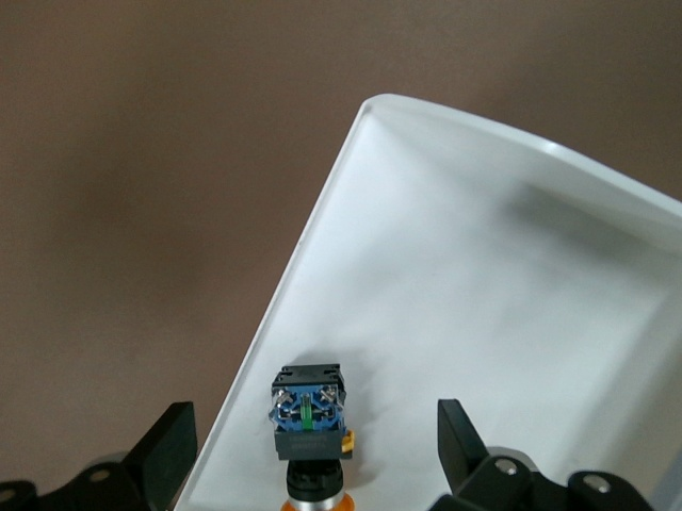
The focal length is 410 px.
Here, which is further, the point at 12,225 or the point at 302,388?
the point at 12,225

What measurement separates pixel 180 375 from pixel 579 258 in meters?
0.396

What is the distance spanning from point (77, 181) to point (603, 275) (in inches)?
18.67

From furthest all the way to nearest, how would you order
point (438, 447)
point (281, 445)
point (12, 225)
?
point (12, 225), point (281, 445), point (438, 447)

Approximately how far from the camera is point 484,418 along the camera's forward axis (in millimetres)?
265

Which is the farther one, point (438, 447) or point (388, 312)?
point (388, 312)

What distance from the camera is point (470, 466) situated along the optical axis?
11.3 centimetres

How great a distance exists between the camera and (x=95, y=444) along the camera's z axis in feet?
1.504

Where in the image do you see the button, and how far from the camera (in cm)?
(311, 427), 20.9 cm

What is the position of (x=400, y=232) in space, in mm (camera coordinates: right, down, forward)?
(33, -15, 244)

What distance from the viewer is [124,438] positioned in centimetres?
45.7

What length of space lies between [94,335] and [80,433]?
117 mm

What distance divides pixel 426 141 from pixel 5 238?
0.453 metres

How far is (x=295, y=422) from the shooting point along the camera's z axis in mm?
209

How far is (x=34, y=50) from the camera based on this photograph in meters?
0.404

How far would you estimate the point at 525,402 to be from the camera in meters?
0.269

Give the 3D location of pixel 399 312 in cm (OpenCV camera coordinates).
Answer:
(3.3, 3.3, 25.0)

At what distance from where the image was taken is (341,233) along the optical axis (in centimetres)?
24.3
